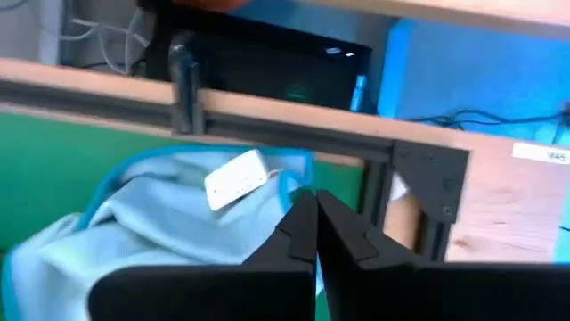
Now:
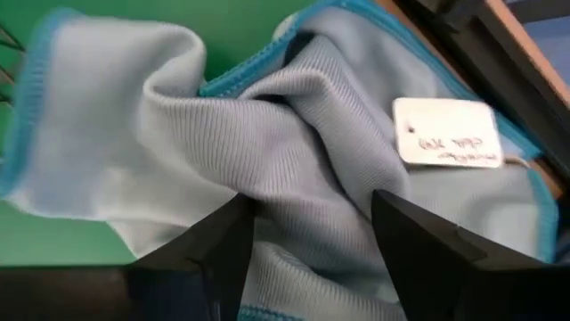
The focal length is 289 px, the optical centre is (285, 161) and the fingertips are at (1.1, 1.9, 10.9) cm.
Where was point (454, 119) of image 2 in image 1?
[236, 170]
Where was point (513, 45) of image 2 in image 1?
[239, 118]
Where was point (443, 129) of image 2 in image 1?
[231, 180]
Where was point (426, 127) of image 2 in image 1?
[221, 184]
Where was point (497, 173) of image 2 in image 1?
[266, 186]
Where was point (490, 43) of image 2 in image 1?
[228, 124]
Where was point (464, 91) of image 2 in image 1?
[243, 148]
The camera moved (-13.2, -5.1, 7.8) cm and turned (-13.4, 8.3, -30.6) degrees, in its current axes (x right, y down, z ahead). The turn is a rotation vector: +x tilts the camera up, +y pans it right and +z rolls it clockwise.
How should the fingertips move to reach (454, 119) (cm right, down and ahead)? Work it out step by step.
Match in image 1: (236, 170)
Lens distortion: small
Without the rotation = (236, 170) rotated by (13.4, -8.3, 30.6) degrees = (212, 64)
Disparity in x = 212 - 454 = -242 px
Pixels from centre = 212 - 285 = -73 px
Depth = (focal length × move right - pixels from centre × move ahead) / disparity = (289 × (-13.2) - (-73) × 7.8) / (-242) = (-3814.8 - (-569.4)) / (-242) = -3245.4 / (-242) = 13.4 cm
Right of the camera = (x - centre x) × depth / focal length = (454 - 285) × 13.4 / 289 = 7.8 cm
Down from the camera = (y - centre y) × depth / focal length = (119 - 161) × 13.4 / 289 = -1.9 cm
From the fingertips = (right, down, depth) - fingertips = (7.8, -1.9, 13.4) - (1.1, 1.9, 10.9) = (6.7, -3.8, 2.5) cm
Is that point where the fingertips would close? no
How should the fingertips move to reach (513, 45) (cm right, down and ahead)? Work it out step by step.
Match in image 1: (239, 118)
Lens distortion: small
Without the rotation = (239, 118) rotated by (13.4, -8.3, 30.6) degrees = (242, 14)
Disparity in x = 242 - 513 = -271 px
Pixels from centre = 242 - 285 = -43 px
Depth = (focal length × move right - pixels from centre × move ahead) / disparity = (289 × (-13.2) - (-43) × 7.8) / (-271) = (-3814.8 - (-335.4)) / (-271) = -3479.4 / (-271) = 12.8 cm
Right of the camera = (x - centre x) × depth / focal length = (513 - 285) × 12.8 / 289 = 10.1 cm
Down from the camera = (y - centre y) × depth / focal length = (45 - 161) × 12.8 / 289 = -5.1 cm
From the fingertips = (right, down, depth) - fingertips = (10.1, -5.1, 12.8) - (1.1, 1.9, 10.9) = (9.0, -7.0, 1.9) cm
Is that point where the fingertips would close? no
